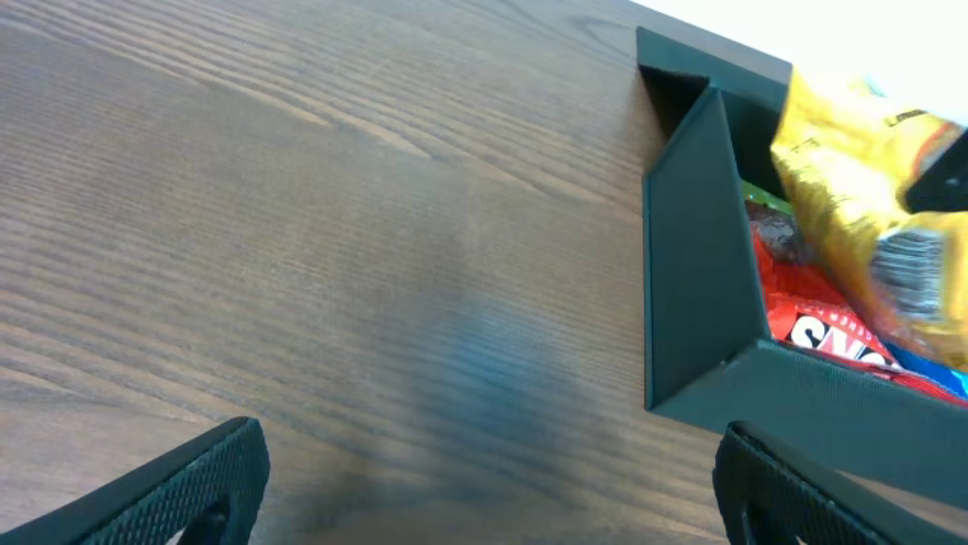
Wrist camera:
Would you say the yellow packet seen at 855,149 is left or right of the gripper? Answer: right
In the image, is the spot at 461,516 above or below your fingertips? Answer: below
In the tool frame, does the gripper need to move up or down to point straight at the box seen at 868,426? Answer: down
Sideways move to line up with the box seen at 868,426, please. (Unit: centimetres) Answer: right by 16.8 centimetres
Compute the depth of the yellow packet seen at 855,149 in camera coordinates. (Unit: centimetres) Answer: 20.7 centimetres
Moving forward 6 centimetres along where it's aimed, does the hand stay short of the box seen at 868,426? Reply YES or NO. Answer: YES
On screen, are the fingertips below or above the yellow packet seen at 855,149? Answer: below
